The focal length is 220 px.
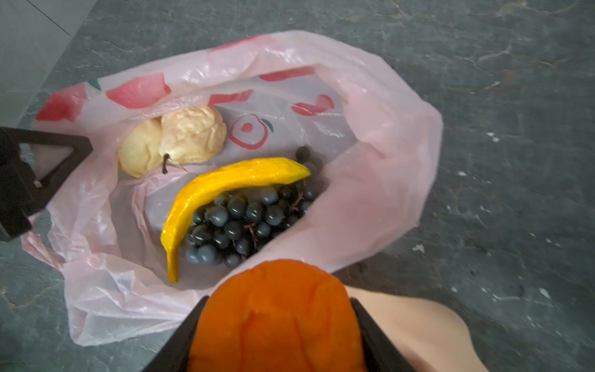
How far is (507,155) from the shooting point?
25.0cm

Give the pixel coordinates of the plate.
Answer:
[420, 328]

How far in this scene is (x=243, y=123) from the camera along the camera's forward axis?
28.2 centimetres

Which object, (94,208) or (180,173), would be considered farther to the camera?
(180,173)

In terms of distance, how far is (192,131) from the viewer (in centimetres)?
21.7

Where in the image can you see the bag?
[380, 151]

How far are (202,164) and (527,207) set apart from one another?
14.30 inches

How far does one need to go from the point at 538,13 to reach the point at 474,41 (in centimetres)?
7.5

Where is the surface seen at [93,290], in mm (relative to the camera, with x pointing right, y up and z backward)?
(-193, -93, -190)

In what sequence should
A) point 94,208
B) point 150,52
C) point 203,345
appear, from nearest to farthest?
point 203,345
point 94,208
point 150,52

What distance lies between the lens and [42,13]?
1.153 feet

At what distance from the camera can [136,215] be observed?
26.8 cm

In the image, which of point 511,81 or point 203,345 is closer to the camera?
point 203,345

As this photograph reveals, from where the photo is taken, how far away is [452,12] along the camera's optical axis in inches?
11.32

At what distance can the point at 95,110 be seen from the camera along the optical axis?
17.2 centimetres

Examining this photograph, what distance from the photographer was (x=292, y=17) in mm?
307

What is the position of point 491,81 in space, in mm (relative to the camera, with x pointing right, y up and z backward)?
(223, 113, -267)

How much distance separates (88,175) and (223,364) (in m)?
0.26

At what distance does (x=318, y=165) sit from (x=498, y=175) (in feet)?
0.62

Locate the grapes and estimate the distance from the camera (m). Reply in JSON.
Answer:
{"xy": [243, 218], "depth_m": 0.209}

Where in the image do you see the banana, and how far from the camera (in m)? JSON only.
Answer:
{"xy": [219, 189], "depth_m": 0.234}
